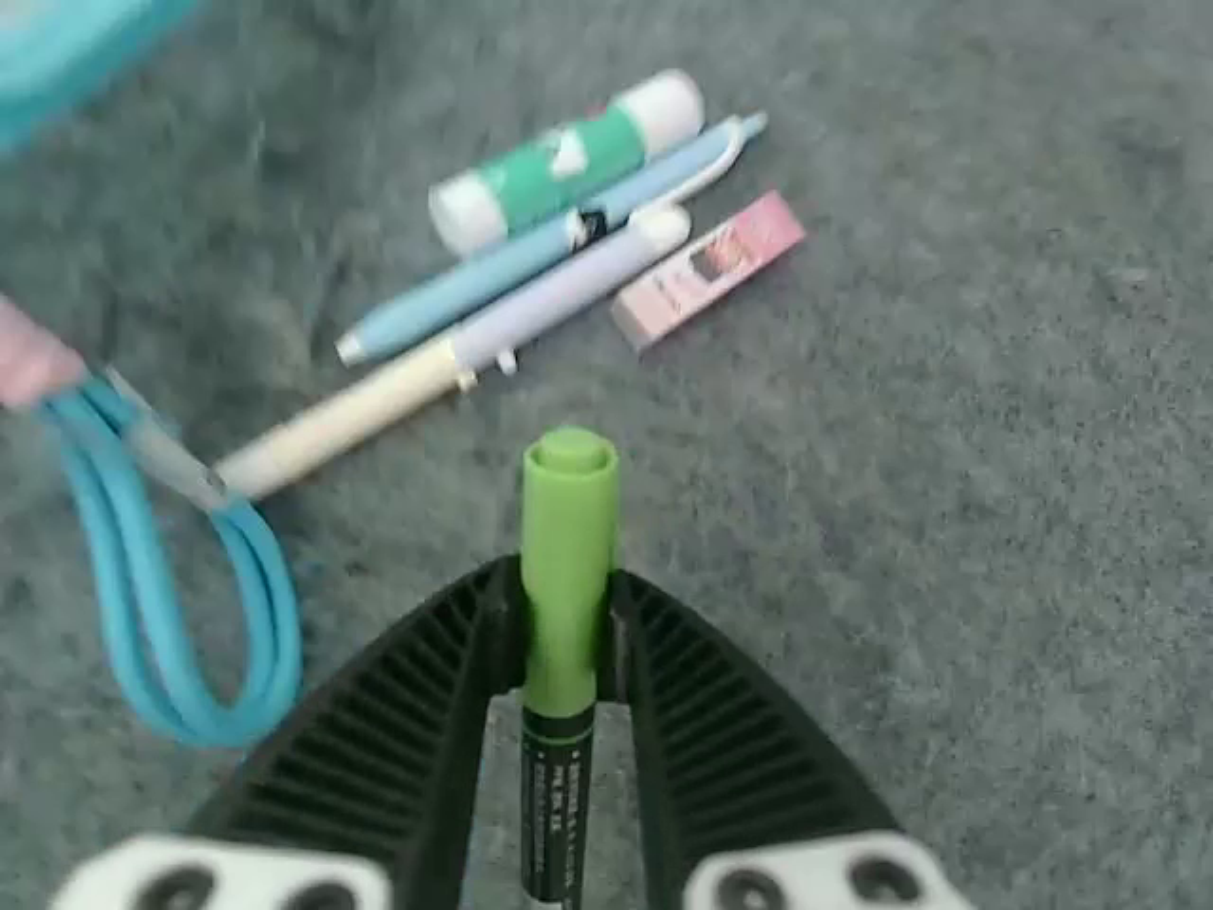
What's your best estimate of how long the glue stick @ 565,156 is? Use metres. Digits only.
0.086
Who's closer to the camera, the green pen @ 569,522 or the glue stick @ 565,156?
green pen
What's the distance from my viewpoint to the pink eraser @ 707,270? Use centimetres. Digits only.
23.5
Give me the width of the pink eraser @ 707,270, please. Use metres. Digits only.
0.017
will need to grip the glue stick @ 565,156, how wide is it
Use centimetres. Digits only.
2.0
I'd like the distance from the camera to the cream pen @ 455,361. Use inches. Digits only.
8.5
